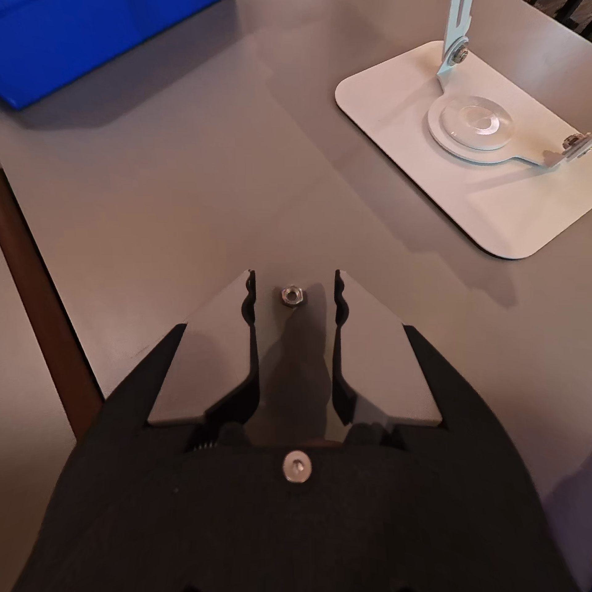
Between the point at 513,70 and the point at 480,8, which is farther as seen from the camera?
the point at 480,8

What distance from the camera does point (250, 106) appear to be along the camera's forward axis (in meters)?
0.23

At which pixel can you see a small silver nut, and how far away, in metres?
(292, 294), 0.171 metres

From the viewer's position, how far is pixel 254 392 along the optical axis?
0.252 ft

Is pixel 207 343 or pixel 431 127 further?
pixel 431 127

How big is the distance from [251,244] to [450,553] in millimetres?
174

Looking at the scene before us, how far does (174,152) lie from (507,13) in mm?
419

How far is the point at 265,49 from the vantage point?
0.26 meters

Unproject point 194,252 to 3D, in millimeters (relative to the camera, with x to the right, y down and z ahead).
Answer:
(-74, -32, 179)

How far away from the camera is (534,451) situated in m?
0.14

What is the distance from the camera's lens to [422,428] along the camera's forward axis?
6.1cm

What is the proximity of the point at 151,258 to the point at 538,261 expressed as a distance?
28.5 cm

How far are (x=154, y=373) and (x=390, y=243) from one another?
17.3 centimetres

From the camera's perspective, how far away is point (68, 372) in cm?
15.0

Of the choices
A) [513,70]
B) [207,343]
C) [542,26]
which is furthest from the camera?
[542,26]

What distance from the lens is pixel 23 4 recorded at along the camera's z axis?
0.18 metres

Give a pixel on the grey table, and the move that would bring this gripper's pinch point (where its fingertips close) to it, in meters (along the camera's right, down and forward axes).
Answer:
(192, 192), offset (-0.082, -0.067, 0.044)

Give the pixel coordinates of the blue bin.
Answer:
(80, 41)

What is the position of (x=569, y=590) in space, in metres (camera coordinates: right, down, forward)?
(0.043, 0.046, 0.039)

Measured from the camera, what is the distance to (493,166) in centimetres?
21.1
